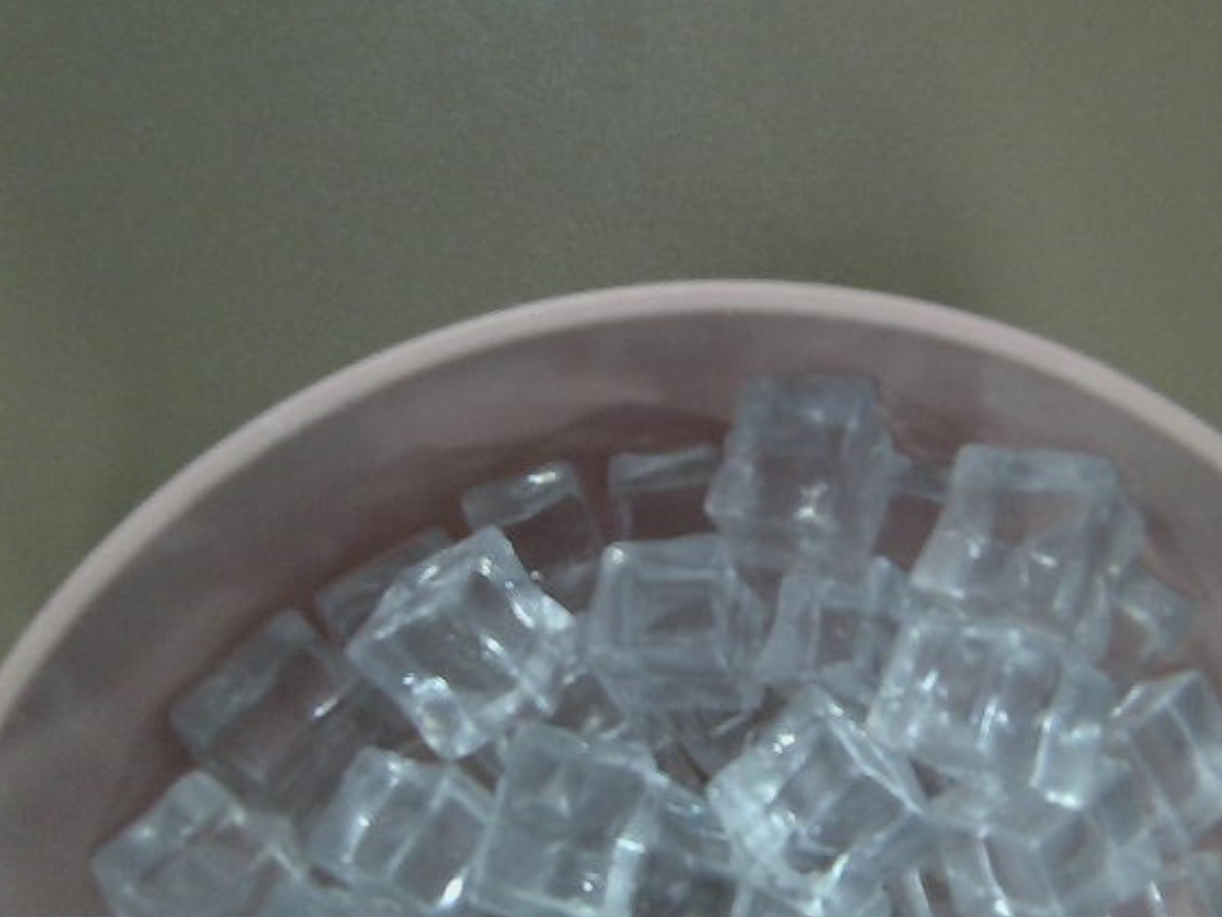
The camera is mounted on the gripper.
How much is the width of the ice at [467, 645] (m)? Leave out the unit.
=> 0.029
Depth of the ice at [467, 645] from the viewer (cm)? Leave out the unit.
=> 16.1
